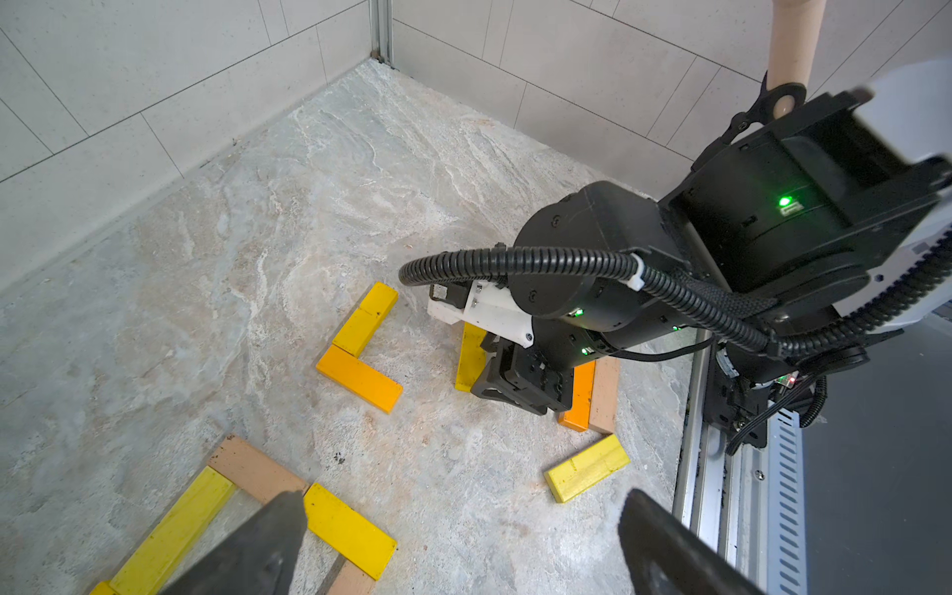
The Euclidean distance from the gripper fingertips to the yellow block at column 335, row 523 is 0.247 metres.
Lining my fingers up with the orange block at column 338, row 364 takes a sideways move of 0.128 metres left.
The yellow bar at column 144, row 573 is positioned to the gripper's left.
